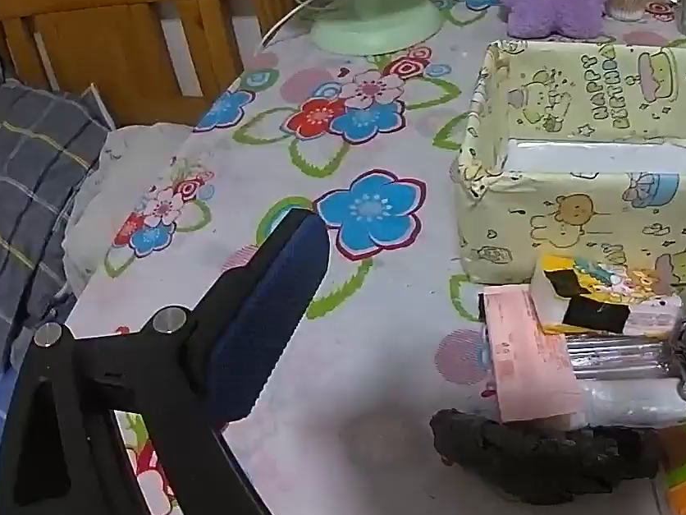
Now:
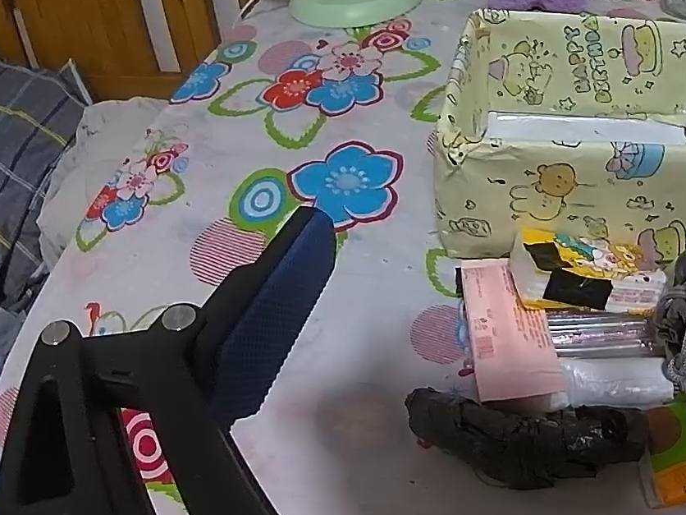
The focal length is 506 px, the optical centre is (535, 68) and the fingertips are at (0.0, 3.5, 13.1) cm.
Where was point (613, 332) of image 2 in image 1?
[630, 354]
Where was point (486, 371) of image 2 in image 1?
[507, 393]
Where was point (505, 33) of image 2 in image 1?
[524, 62]
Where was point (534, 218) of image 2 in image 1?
[554, 245]
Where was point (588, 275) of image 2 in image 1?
[605, 301]
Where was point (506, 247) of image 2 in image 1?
[527, 273]
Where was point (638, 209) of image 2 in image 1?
[655, 236]
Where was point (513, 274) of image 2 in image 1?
[533, 300]
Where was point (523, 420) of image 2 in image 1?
[541, 439]
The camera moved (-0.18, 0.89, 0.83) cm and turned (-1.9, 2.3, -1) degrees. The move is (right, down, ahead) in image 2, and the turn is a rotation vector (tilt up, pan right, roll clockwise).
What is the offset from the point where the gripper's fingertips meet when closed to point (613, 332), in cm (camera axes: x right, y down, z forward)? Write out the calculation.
In image 1: (630, 354)
Lens distortion: too large to triangulate
Depth ≈ 23.8 cm
Right of the camera ≈ 4.1 cm
Down from the camera ≈ 13.9 cm
From the fingertips = (right, down, depth) − fingertips = (4.1, 13.9, 23.8) − (0.0, 3.5, 13.1) = (4.1, 10.4, 10.7) cm
If I closed now, would that point be between the fingertips? no
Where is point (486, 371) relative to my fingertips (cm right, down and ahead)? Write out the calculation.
In image 1: (507, 393)
Lens distortion: too large to triangulate
Depth ≈ 20.1 cm
Right of the camera ≈ -2.3 cm
Down from the camera ≈ 13.9 cm
From the fingertips = (right, down, depth) − fingertips = (-2.3, 13.9, 20.1) − (0.0, 3.5, 13.1) = (-2.3, 10.4, 7.0) cm
If I closed now, would that point be between the fingertips? no
